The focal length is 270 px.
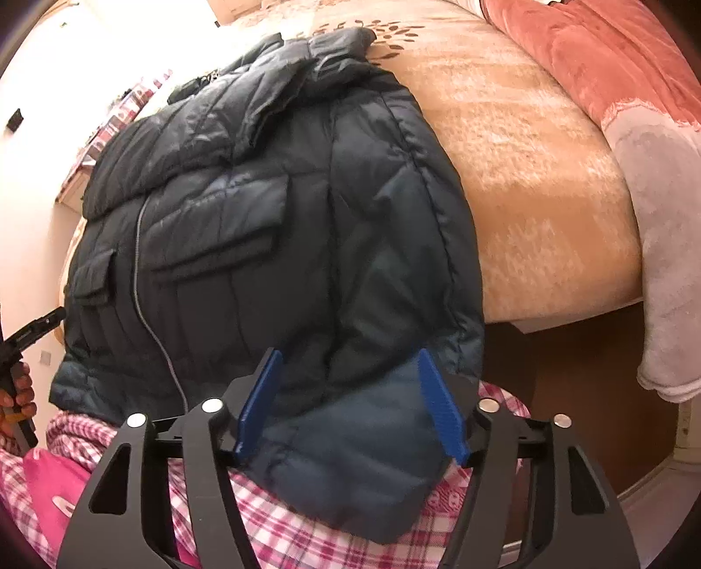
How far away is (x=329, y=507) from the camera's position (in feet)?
0.338

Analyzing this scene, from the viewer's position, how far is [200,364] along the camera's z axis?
0.206 meters

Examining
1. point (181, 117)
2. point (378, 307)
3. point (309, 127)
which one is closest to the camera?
point (378, 307)

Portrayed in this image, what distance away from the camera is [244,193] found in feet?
0.554

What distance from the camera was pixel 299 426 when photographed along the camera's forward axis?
0.473 feet

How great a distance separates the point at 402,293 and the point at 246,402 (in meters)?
0.101

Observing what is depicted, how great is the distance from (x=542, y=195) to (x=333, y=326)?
179 millimetres

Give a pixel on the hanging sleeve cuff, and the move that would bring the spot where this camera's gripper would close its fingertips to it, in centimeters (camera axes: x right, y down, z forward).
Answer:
(359, 455), offset (0.5, 4.7, -1.5)

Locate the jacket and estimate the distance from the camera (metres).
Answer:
(272, 228), 0.157 metres

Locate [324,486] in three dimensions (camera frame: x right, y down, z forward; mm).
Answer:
(-12, 103, 112)

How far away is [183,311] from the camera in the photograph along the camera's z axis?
191mm

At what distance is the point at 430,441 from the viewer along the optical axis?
108mm

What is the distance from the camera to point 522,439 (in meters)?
0.060

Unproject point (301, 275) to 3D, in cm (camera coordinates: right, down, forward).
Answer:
(-2.9, -0.7, 16.5)

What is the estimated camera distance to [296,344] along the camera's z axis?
6.72 inches

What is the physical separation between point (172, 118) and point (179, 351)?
0.282 metres

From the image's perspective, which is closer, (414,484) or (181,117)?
(414,484)

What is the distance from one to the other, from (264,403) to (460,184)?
0.160 meters

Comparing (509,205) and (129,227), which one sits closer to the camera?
(509,205)
